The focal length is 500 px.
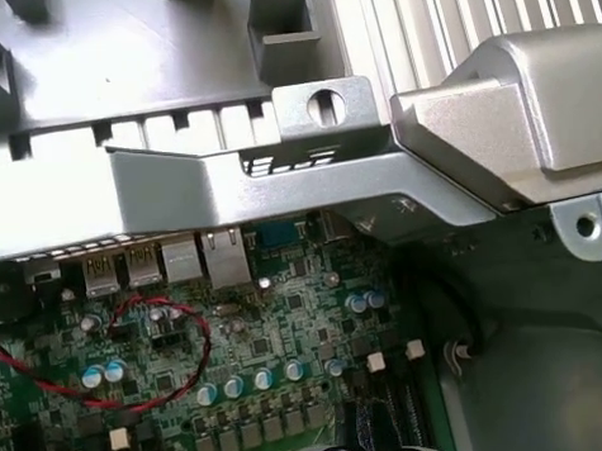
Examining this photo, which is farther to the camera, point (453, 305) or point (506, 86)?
point (453, 305)

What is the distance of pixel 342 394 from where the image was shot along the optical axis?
0.245m

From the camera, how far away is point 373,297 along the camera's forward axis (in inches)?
9.66

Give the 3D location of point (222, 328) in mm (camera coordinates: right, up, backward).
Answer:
(-37, -49, -240)

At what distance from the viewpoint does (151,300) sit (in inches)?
9.24

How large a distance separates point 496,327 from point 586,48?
11.7 centimetres

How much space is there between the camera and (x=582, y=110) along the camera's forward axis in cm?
11.1

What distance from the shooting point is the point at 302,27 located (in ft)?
0.845

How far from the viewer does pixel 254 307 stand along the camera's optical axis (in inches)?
9.62

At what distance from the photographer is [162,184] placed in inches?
3.99

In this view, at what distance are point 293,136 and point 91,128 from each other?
182mm

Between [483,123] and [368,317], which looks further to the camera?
[368,317]

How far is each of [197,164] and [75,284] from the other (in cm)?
14.8

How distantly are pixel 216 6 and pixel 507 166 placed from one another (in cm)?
21.9

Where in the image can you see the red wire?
[156,402]

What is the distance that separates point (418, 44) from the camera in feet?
0.946

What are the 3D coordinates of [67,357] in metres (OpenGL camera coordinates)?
(-0.105, -0.060, -0.229)

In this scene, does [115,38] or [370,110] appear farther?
[115,38]
